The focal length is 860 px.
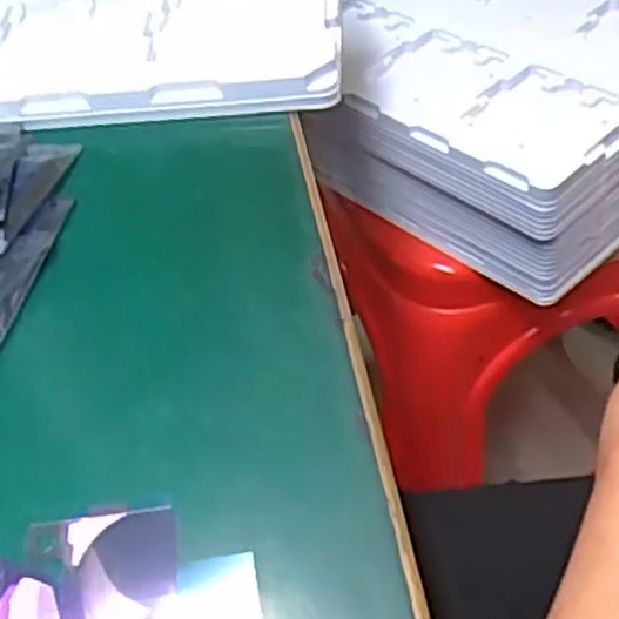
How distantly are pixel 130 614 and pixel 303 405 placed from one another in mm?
92

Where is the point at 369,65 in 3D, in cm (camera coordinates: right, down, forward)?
(5.0, -20.6, 72.2)

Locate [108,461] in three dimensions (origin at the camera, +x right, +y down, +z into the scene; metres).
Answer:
(-0.070, 0.053, 0.301)

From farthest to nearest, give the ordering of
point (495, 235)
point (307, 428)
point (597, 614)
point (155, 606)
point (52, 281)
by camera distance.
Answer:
point (495, 235) > point (52, 281) > point (307, 428) > point (155, 606) > point (597, 614)

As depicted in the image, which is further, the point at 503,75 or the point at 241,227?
the point at 503,75

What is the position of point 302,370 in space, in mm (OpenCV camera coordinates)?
(-3, 22, 320)

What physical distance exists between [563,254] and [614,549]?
0.453 m

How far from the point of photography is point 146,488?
11.51 inches

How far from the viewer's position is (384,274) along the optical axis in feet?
2.480

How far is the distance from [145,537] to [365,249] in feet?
1.709

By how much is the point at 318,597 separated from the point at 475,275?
0.489m

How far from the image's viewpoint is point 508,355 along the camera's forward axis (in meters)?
0.775

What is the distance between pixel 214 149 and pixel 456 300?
13.99 inches

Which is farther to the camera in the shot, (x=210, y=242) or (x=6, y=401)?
(x=210, y=242)

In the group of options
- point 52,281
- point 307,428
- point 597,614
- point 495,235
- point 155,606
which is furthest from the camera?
point 495,235

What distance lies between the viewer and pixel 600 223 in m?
0.661

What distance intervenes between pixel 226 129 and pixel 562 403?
81.1 cm

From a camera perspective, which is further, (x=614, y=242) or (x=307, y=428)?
(x=614, y=242)

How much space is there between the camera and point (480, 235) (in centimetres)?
66.4

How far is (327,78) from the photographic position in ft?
1.414

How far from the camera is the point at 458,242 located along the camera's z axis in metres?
0.695

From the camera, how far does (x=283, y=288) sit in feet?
1.151

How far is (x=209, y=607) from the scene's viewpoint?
0.258 m
